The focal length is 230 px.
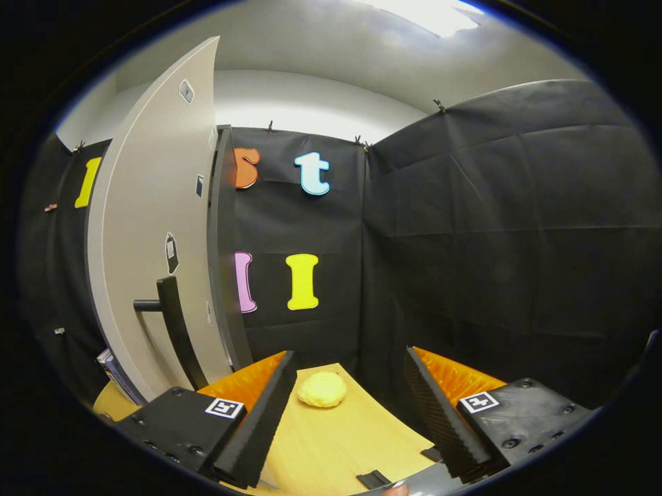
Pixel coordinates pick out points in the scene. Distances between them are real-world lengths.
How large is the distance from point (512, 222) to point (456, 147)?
0.352m

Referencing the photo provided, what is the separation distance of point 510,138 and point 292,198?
2.913ft

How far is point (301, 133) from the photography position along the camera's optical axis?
38.41 inches

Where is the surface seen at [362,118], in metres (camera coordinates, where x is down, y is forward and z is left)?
(-0.943, 1.189, -0.184)

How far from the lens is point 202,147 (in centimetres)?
30.0

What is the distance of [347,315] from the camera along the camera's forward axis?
3.458 ft

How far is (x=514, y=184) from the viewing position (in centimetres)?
44.2

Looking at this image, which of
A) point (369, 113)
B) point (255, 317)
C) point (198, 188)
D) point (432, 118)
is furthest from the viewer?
point (369, 113)

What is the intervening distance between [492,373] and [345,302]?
0.755 m

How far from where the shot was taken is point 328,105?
1.108m

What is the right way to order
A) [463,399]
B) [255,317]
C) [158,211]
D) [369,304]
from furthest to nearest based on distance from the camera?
[369,304] > [255,317] > [158,211] > [463,399]

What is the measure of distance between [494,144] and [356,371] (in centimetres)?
136.5

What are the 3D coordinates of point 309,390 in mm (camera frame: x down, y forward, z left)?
(496, 552, 74)

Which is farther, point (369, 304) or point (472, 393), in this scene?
point (369, 304)

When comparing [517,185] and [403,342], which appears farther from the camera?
[403,342]

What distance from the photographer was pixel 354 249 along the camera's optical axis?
107.2 centimetres

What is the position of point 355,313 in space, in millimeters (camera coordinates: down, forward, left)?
(378, 1071, -121)

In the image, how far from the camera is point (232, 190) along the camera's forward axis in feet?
1.884

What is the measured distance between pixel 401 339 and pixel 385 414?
1.312ft

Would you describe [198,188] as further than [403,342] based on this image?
No

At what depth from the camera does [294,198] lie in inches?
37.64

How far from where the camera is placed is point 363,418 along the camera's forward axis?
0.468 meters

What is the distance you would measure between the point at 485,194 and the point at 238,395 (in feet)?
2.394
